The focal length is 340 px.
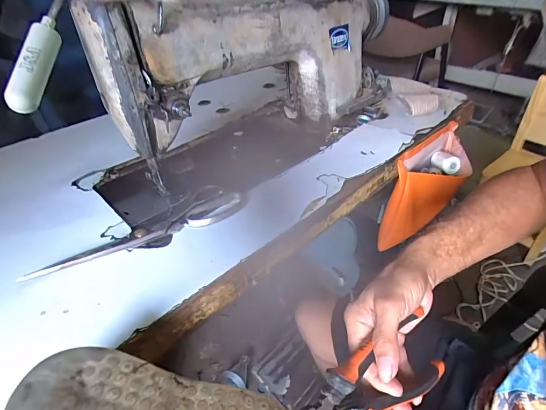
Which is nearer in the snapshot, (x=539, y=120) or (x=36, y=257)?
(x=36, y=257)

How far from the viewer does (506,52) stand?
197.1cm

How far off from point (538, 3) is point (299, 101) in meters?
2.10

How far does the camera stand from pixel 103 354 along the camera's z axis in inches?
10.27

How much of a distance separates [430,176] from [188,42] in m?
0.42

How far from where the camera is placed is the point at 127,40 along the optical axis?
345 millimetres

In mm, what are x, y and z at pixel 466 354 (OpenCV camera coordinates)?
(267, 206, 443)

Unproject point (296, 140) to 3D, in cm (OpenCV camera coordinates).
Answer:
(4.6, -12.1, 62.5)

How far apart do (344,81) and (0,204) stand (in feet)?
1.79

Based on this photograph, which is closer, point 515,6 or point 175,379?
point 175,379

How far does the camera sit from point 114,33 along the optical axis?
0.34m

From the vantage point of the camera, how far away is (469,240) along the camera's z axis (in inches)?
14.33

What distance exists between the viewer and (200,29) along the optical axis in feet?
1.27

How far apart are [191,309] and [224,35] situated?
0.31m

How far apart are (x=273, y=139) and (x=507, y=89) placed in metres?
2.34

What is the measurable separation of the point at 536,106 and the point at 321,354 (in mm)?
1282

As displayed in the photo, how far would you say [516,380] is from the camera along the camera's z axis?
0.978 feet

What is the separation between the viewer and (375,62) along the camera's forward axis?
156.8 centimetres

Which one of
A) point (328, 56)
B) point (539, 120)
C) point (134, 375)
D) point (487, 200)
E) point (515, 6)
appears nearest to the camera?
point (134, 375)

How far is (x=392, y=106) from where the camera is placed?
2.182ft

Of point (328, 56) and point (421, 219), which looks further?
point (421, 219)

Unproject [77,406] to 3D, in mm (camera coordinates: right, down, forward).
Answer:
(-124, 128, 227)

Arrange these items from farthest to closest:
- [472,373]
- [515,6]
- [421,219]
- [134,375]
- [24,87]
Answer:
[515,6] > [421,219] > [472,373] > [24,87] > [134,375]
